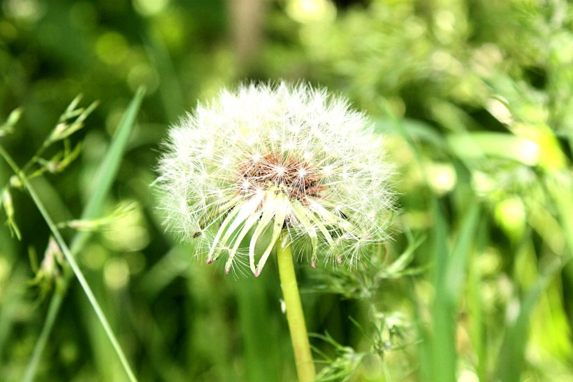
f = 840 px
Input: Quick one: depth of the brown center of seed head seen at 279,176, in mm? No need to be exact. Write numbers in words.
Output: One hundred fifty-six millimetres.
Input: Quick one: depth of the green grass blade seen at 110,167, in mm? No need to be exact. Write numbers in words.
Output: One hundred ninety millimetres.
Input: Quick one: depth of point 444,327, in mm? No need to be exact. Write numbers in words.
Output: One hundred sixty-seven millimetres.
Input: Quick one: depth of point 247,117, in mm? No need to be exact. Write numbers in words.
Output: One hundred sixty-five millimetres.
Input: Quick one: depth of point 379,199, in mm? No need to be exact. Write numbers in words.
Output: One hundred sixty-one millimetres.
Input: Quick one: depth of point 217,117, in mm? No need to be exact. Write numbers in words.
Output: One hundred sixty-eight millimetres.
Input: Distance of the brown center of seed head seen at 279,176 relative to the green grass blade seen at 110,167, in mm? No need to be exact. Write numbers in words.
Output: Fifty-two millimetres.
